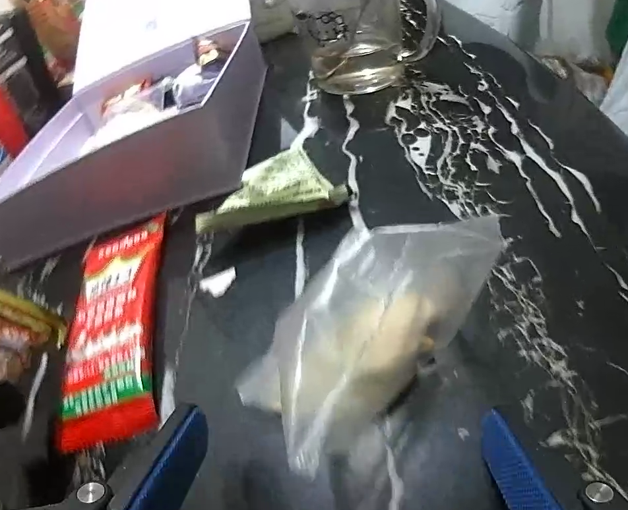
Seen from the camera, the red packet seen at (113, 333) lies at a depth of 168 mm.
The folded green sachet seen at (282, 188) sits 194 mm from the camera.
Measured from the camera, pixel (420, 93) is 275 mm away.
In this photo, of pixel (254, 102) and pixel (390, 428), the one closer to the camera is pixel (390, 428).
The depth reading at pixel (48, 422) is 156 mm.
